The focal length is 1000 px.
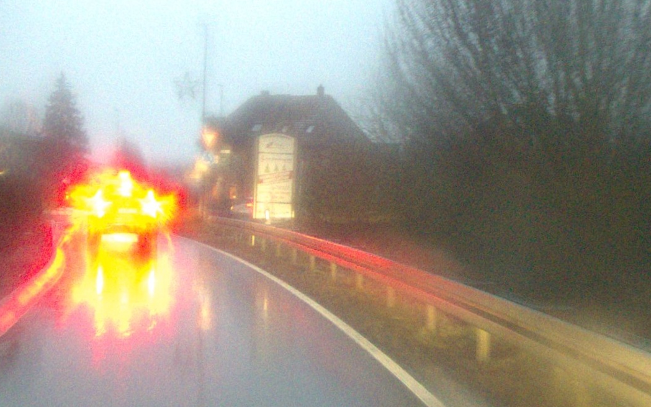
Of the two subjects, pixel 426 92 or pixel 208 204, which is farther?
pixel 208 204

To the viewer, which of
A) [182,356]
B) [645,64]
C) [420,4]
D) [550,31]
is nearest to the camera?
[645,64]

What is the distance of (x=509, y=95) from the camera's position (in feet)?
45.9

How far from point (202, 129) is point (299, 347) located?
16.7m

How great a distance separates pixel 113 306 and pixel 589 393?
22140 millimetres

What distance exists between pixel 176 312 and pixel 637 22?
103ft

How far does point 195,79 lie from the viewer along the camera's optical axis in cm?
4203

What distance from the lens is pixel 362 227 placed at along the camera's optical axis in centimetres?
2343

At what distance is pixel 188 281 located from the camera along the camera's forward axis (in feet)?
139

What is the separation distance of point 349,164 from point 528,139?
25.3ft

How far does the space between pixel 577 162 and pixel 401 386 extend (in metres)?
6.68

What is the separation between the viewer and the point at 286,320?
2781 centimetres

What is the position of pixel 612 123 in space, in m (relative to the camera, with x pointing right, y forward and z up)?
(4.35, 15.11, 1.15)

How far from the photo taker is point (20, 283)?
1434cm

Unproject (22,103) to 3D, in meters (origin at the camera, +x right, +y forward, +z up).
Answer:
(-7.55, 25.08, 2.37)

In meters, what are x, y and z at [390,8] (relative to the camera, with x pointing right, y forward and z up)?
(0.98, 15.02, 2.79)

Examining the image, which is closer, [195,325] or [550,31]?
[550,31]

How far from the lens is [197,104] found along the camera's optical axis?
42177mm

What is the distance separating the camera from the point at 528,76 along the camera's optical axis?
14.1 m

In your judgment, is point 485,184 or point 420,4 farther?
point 420,4

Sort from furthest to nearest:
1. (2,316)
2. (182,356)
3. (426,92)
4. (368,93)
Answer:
(182,356)
(368,93)
(426,92)
(2,316)

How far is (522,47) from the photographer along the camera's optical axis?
1541 cm

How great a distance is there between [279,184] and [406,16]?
12765 mm
